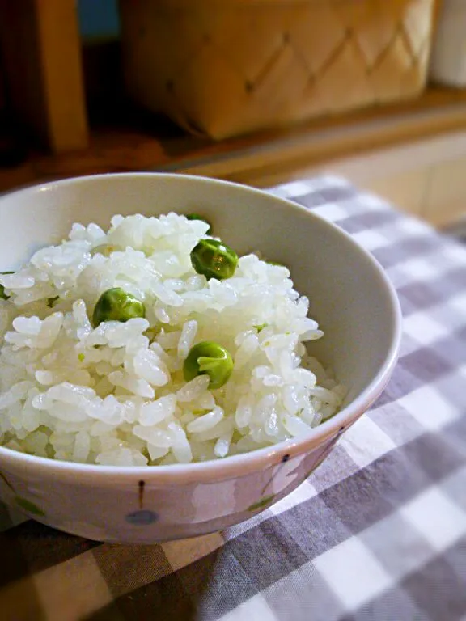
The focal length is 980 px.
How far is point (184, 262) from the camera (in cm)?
22.2
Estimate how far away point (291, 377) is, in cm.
19.6
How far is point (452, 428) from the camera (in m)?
0.236
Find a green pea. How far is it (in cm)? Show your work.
Position in the image: (116, 306)
Edge pixels: (94, 310), (143, 304)
Size in pixels = sqrt((143 - 94)^2 + (310 - 304)^2) = 49 px
Physical size ≈ 1.0 cm
Depth = focal length * physical size / size in pixels = 980 * 1.0 / 49 = 20.0 cm
